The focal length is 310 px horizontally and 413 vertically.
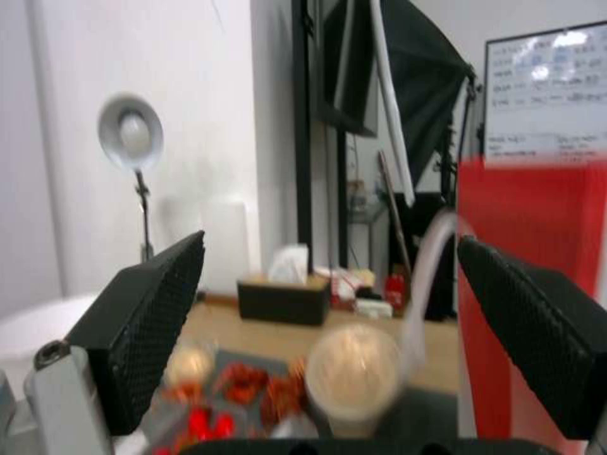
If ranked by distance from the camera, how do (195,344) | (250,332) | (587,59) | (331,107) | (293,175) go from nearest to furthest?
1. (195,344)
2. (250,332)
3. (331,107)
4. (293,175)
5. (587,59)

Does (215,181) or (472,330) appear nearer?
(472,330)

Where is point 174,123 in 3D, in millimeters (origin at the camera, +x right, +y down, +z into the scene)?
(-419, -256, 989)

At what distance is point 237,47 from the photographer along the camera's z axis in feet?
2.89

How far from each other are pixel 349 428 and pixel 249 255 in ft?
1.91

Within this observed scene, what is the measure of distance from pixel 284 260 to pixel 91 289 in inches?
35.41

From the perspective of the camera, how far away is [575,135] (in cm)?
210.4

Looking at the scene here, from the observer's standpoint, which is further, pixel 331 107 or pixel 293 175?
pixel 293 175

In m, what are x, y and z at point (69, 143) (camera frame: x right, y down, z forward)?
(-0.906, -0.250, 1.175)

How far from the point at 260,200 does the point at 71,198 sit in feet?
2.76

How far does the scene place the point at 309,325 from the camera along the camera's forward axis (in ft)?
2.58

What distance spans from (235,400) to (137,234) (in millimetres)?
787

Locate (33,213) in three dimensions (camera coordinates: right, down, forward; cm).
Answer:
(-101.9, -4.3, 114.4)

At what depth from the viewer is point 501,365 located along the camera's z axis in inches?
7.69

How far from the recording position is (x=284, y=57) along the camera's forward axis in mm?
1048

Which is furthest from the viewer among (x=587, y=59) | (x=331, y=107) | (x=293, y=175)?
(x=587, y=59)

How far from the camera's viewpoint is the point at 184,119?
38.34 inches

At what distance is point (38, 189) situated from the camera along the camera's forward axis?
1152mm

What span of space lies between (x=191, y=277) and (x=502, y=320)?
103 mm

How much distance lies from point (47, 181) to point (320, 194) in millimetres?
1057

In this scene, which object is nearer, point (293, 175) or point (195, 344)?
point (195, 344)

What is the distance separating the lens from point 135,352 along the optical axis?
76 millimetres

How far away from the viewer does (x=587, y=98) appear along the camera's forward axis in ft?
6.71
